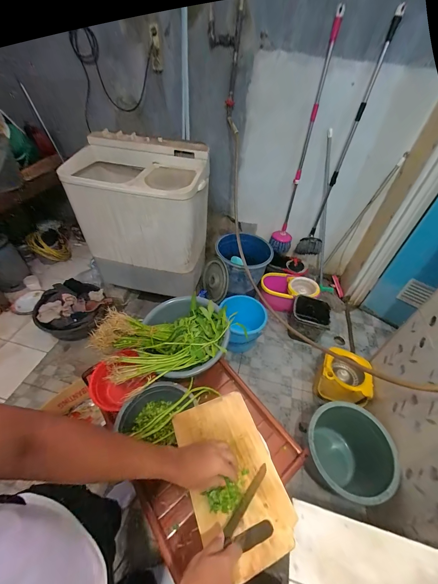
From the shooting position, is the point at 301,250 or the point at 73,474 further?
the point at 301,250

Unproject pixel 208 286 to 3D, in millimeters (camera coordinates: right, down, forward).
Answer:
(-82, -45, 1895)

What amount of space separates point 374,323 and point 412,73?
160.6 centimetres

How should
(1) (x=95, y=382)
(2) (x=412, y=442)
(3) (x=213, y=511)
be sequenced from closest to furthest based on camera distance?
(3) (x=213, y=511) → (1) (x=95, y=382) → (2) (x=412, y=442)

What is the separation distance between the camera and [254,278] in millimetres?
1802

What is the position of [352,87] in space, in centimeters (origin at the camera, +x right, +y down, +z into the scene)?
(77.6, -118.3, 136.9)

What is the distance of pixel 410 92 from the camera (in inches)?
53.58

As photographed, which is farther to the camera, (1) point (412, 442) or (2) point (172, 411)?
(1) point (412, 442)

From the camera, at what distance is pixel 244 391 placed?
85.5cm

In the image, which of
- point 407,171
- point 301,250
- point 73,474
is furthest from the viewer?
point 301,250

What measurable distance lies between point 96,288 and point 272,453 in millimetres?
1497

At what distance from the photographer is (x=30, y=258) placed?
6.009ft

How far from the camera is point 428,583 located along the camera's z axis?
19.58 inches

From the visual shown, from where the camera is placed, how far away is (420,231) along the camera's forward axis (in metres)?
1.444

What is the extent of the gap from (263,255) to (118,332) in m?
1.251

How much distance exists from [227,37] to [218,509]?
2233 mm

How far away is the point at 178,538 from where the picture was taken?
0.587m

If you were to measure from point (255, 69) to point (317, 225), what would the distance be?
113.9 centimetres

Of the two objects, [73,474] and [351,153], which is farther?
[351,153]

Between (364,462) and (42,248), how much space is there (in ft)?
8.025

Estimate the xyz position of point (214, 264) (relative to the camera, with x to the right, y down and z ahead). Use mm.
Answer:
(-30, -205, 1765)

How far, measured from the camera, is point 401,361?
110.5cm

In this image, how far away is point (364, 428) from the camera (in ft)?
3.765
